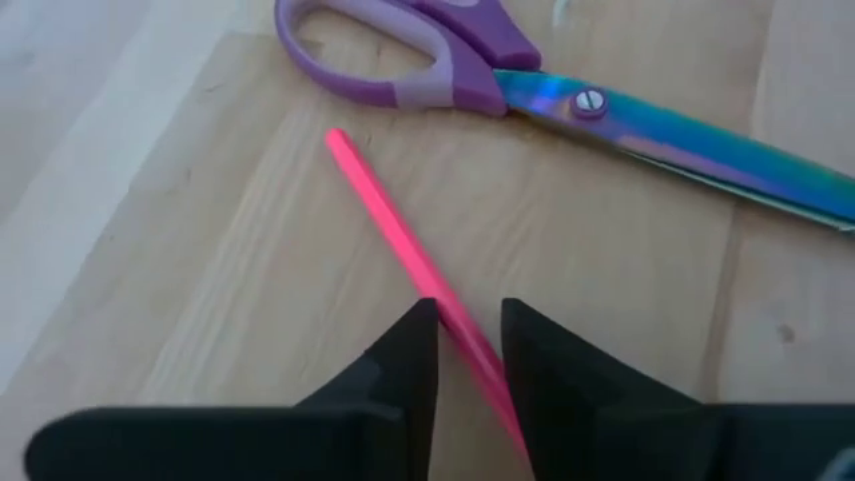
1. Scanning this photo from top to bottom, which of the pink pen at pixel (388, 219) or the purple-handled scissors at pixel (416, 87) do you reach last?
the pink pen
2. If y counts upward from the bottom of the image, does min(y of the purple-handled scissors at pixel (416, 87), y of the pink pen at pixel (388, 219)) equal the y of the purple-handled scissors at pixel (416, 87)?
no
